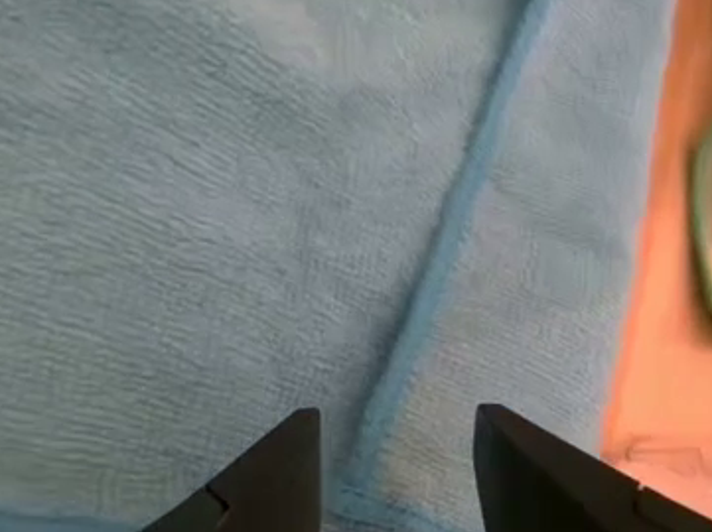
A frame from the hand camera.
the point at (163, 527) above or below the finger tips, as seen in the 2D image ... Below
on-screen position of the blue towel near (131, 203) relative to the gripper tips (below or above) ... Above
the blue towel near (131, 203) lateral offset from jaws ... 4.6 cm left
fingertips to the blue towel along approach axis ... 1.6 cm
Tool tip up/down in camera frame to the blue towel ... Up
